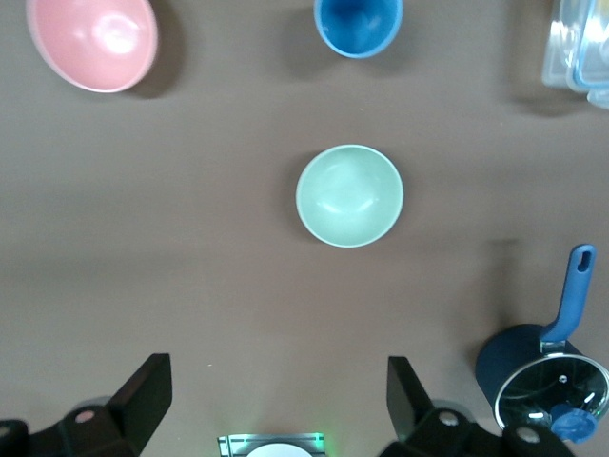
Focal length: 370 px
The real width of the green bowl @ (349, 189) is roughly 14 centimeters.
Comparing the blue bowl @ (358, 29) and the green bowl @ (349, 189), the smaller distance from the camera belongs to the blue bowl.
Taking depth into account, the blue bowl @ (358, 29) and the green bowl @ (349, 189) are 20 centimeters apart.
